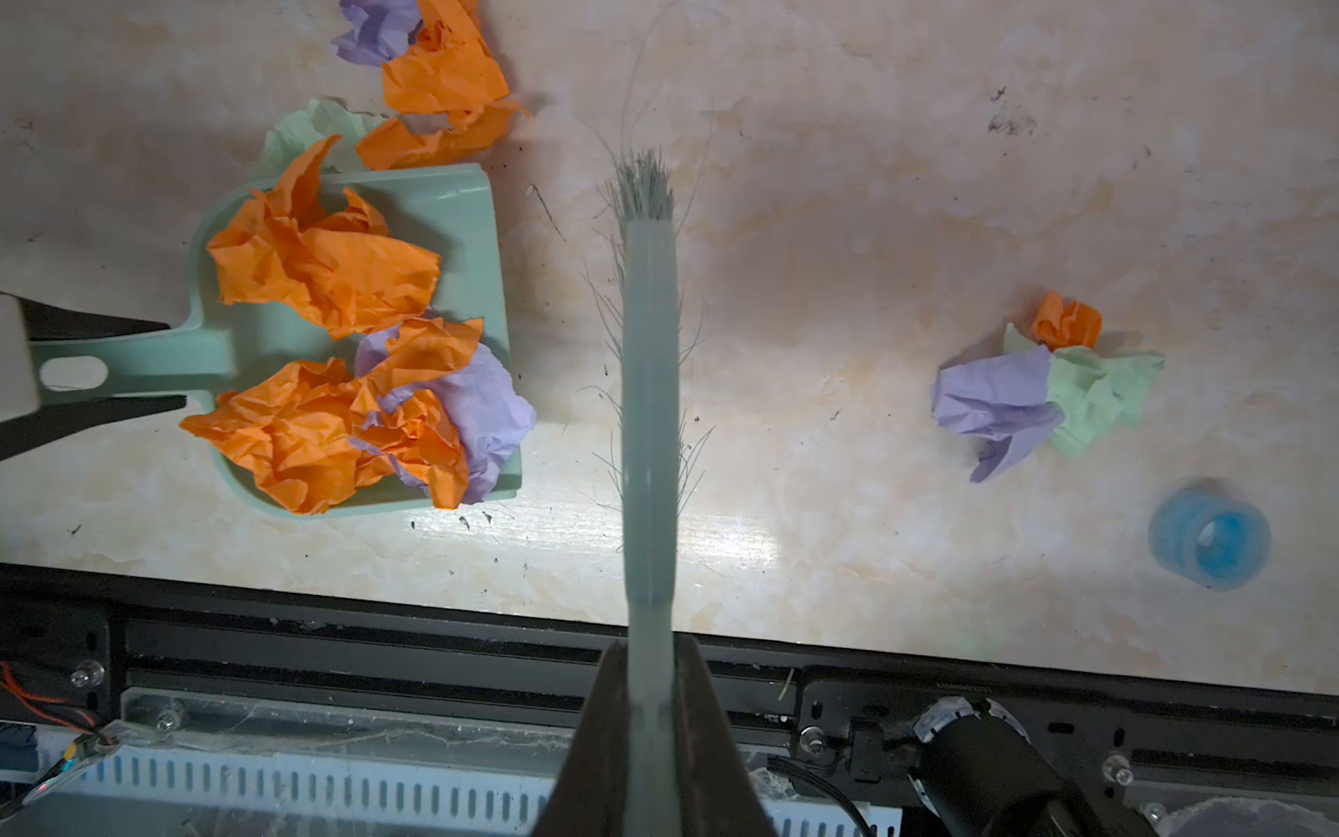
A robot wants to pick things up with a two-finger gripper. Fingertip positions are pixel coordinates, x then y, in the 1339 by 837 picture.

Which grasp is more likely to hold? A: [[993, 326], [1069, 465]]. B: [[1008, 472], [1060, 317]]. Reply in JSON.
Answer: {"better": "A", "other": "slips"}

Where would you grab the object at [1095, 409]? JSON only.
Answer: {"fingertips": [[997, 327], [1071, 462]]}

